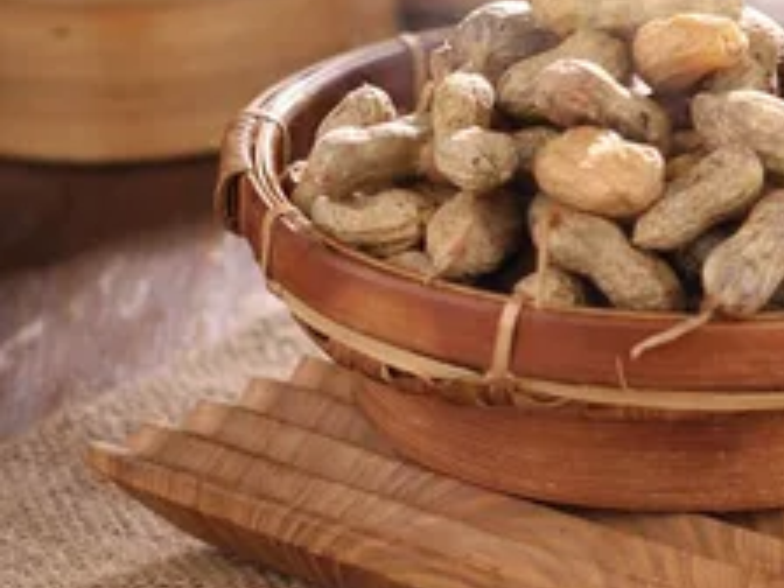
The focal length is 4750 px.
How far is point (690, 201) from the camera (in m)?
1.013
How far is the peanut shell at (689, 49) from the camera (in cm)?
103.8
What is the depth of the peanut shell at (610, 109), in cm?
102.5
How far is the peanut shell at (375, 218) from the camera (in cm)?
103.3
